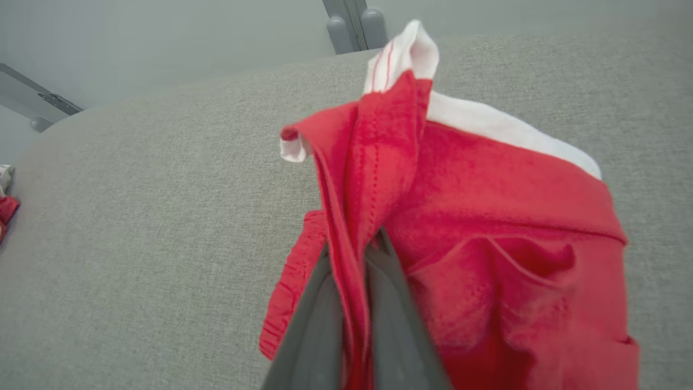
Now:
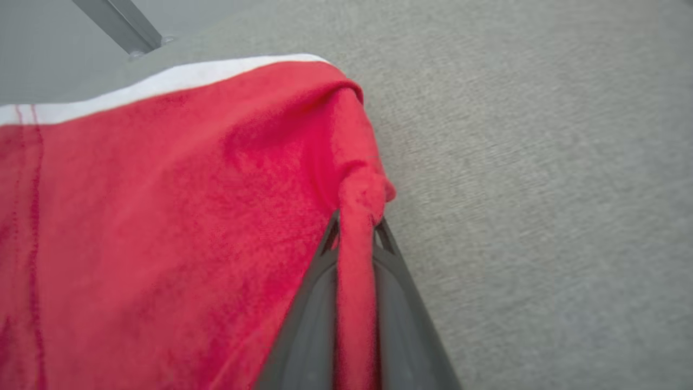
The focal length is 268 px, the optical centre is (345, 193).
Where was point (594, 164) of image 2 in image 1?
out of view
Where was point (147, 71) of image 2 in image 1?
[451, 87]
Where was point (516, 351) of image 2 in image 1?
out of view
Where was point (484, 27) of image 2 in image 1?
out of view
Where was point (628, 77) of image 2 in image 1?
out of view
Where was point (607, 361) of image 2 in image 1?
out of view
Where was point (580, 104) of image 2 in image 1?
out of view
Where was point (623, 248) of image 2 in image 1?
out of view
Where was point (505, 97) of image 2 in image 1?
out of view
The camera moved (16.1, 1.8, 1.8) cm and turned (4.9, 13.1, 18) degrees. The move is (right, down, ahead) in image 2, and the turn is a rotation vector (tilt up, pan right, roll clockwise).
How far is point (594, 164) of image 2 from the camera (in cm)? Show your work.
In image 1: out of view, so can't triangulate
Depth: about 11.5 cm
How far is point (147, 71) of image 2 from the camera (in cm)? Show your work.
In image 1: (451, 87)
Lens distortion: small
With the camera's turn undone = (451, 87) rotated by (-4.9, -13.1, -18) degrees = (353, 101)
Disparity in x = 353 - 147 = 206 px
Pixels from centre = 353 - 345 = 8 px
Depth = (focal length * move right - pixels from centre * move ahead) / disparity = (268 * 16.1 - 8 * 1.8) / 206 = (4314.8 - 14.4) / 206 = 4300.4 / 206 = 20.9 cm
